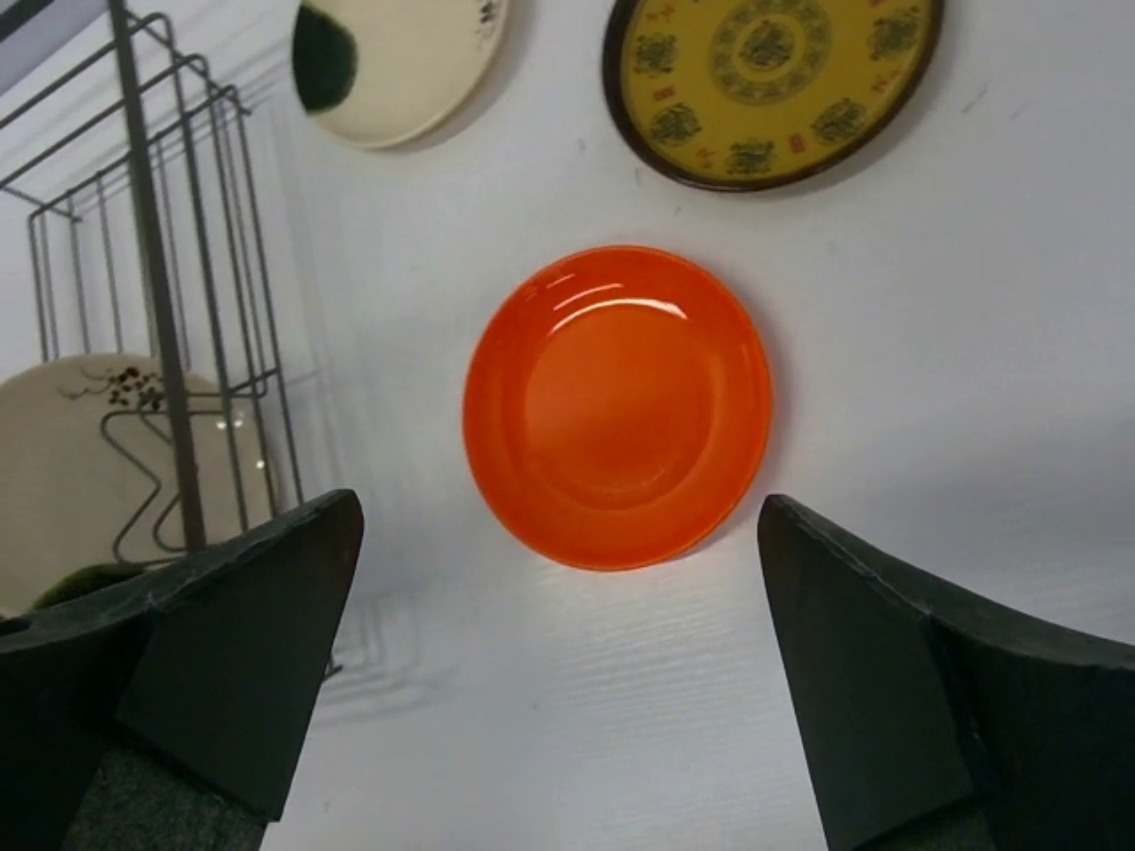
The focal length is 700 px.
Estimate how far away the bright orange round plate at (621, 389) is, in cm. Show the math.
Physical span ≈ 14.9 cm
Opposite edges: (503, 522), (731, 294)
Span in pixels = sqrt((731 - 503)^2 + (522 - 294)^2) = 322 px
Distance from the camera = focal length * physical span / span in pixels = 700 * 14.9 / 322 = 32.4 cm
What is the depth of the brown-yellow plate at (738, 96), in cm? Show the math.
Physical span ≈ 13.4 cm
Opposite edges: (607, 95), (908, 95)
Span in pixels = 908 - 607 = 301 px
Distance from the camera = focal length * physical span / span in pixels = 700 * 13.4 / 301 = 31.2 cm
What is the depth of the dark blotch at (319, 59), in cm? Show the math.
Physical span ≈ 4.0 cm
Opposite edges: (293, 59), (357, 59)
Span in pixels = 357 - 293 = 64 px
Distance from the camera = focal length * physical span / span in pixels = 700 * 4.0 / 64 = 43.8 cm
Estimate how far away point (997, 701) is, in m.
0.063
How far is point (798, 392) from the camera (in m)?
0.305
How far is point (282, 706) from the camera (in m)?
0.114
